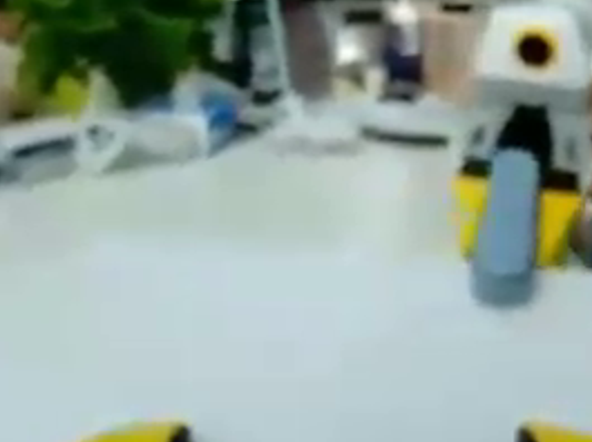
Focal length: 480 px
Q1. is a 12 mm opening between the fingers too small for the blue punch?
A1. yes

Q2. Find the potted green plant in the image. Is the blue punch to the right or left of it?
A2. right

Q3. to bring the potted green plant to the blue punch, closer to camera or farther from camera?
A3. closer

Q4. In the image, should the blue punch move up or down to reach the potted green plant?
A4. up

